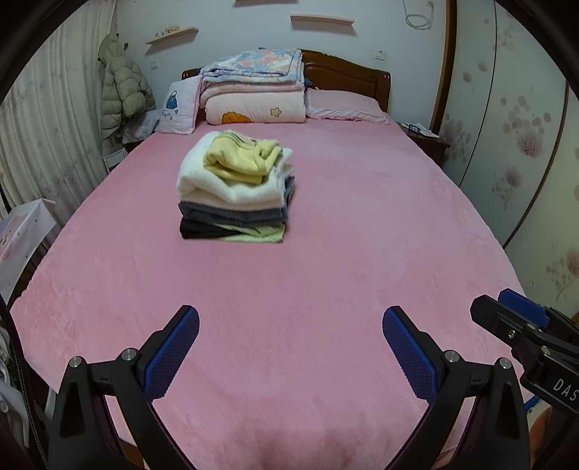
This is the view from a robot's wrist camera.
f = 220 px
**what is distance of the nightstand @ x=427, y=139 to the camera
Roughly is fine. Answer in a sentence.**
The range from the camera to the nightstand @ x=427, y=139 is 142 centimetres.

**Is the pillow @ x=344, y=107 or the pink bed @ x=325, y=289 the nearer one? Answer in a sentence.**
Of the pillow @ x=344, y=107 and the pink bed @ x=325, y=289, the lower depth value goes to the pink bed.

**distance camera the surface at x=178, y=273
Roughly is fine. Answer in a sentence.**
The estimated depth of the surface at x=178, y=273 from the camera is 51 centimetres.

**What distance separates the nightstand @ x=427, y=139 from the pink bed @ x=325, y=289? Roughly is fine. Answer in a sentence.**
The distance of the nightstand @ x=427, y=139 from the pink bed @ x=325, y=289 is about 170 centimetres.

**Quick one: depth of the surface at x=478, y=228? Roughly is fine. Answer in a sentence.**
The camera is separated from the surface at x=478, y=228 by 65 centimetres.

